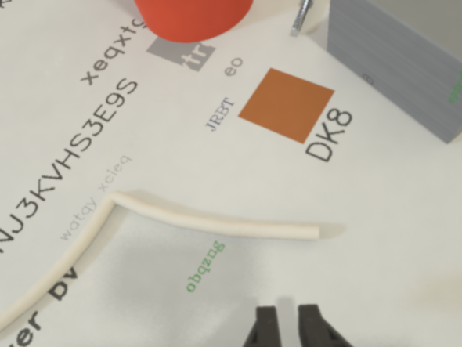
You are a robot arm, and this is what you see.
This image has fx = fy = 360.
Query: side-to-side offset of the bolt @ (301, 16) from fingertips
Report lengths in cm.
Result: Right by 1.8 cm.
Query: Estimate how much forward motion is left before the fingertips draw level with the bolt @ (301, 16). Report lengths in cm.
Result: 11.0 cm.
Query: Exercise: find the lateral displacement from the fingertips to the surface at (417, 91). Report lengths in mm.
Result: Right by 62 mm.
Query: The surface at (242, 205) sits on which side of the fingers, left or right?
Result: Left.
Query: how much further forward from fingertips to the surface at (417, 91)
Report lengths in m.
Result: 0.057 m.
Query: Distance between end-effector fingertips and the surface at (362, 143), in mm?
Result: 94 mm.
